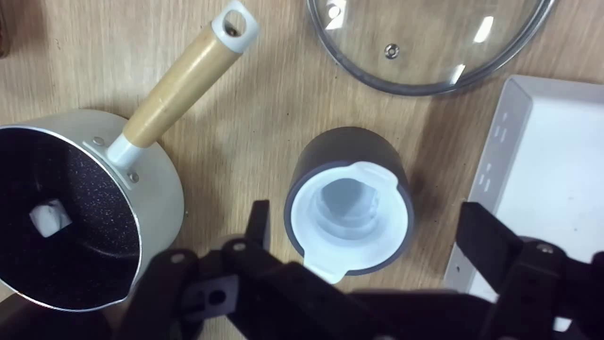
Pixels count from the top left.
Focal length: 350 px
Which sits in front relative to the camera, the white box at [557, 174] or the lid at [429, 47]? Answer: The white box
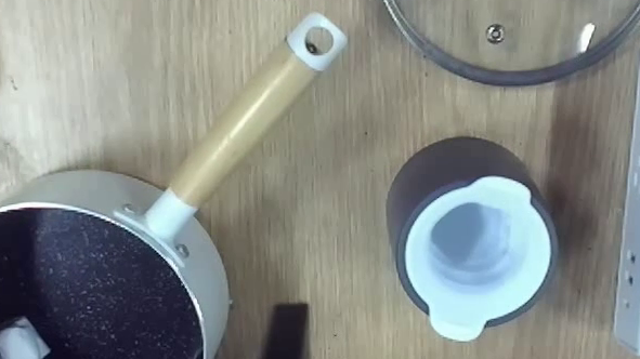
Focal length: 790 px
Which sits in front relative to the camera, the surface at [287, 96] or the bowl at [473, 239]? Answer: The surface at [287, 96]
